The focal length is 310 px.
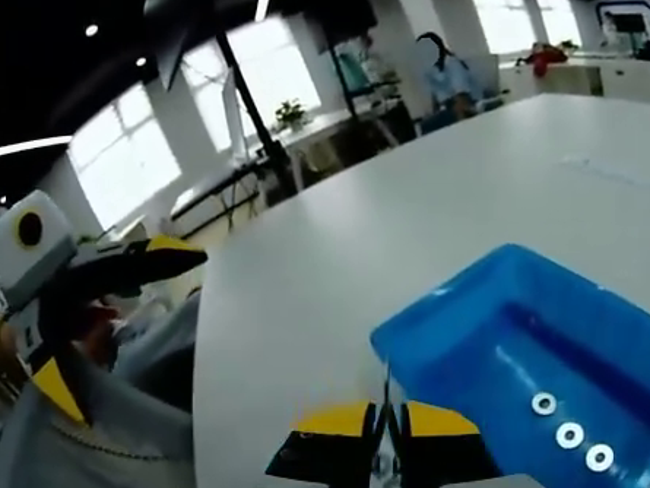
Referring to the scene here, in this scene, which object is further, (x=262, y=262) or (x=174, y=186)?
(x=174, y=186)

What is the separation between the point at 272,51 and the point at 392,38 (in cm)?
172.5

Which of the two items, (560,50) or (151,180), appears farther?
(151,180)

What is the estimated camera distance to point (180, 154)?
154.30 inches

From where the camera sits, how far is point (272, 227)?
0.60 m

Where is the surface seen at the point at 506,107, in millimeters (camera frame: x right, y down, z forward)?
(533, -431, 760)

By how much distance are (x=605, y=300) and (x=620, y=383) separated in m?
0.06

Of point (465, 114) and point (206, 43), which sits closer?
point (465, 114)

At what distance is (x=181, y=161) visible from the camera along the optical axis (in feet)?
12.98

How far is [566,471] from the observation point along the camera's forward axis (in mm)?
89

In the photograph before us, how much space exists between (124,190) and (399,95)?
12.821ft

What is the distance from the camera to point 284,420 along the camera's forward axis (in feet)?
0.70

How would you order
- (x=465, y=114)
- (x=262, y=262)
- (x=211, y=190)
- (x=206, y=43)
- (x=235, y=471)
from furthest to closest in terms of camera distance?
(x=206, y=43)
(x=465, y=114)
(x=211, y=190)
(x=262, y=262)
(x=235, y=471)

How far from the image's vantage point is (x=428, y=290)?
0.27 metres

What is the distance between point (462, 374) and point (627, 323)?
113 mm

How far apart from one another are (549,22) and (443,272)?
6676mm

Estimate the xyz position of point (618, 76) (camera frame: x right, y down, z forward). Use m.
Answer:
(2.083, -1.322, 1.239)

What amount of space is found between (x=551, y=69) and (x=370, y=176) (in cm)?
267.5

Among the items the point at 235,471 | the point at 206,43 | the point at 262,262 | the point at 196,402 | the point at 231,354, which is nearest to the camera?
the point at 235,471

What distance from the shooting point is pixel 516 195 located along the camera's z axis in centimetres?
33.7

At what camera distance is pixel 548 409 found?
0.12m

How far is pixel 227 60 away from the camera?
753 mm

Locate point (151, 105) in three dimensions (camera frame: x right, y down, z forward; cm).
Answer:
(-255.8, -191.6, 357.6)
